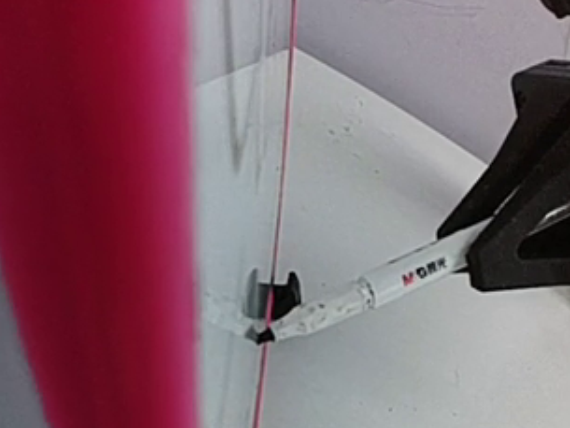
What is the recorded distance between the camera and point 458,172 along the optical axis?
2.158 ft

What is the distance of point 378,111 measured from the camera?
0.680 m

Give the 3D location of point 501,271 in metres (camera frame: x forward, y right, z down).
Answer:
(0.178, 0.063, 0.016)

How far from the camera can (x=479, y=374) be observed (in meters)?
0.418

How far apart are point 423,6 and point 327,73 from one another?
14.0 cm

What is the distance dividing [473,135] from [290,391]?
520 millimetres

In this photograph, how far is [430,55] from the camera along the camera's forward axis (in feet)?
2.372

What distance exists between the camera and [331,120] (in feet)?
1.981

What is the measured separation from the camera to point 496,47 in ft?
2.296

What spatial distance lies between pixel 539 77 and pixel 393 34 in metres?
0.529

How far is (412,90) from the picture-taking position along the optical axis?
0.749 m

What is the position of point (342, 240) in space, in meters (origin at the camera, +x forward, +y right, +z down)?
(0.463, 0.042, 0.019)

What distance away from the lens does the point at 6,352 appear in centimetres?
26.9

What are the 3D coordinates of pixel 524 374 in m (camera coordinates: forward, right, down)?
(0.444, 0.181, 0.114)

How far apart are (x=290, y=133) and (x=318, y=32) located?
24.8 centimetres

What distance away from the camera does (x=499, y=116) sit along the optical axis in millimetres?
740

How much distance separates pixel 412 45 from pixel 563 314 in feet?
1.150
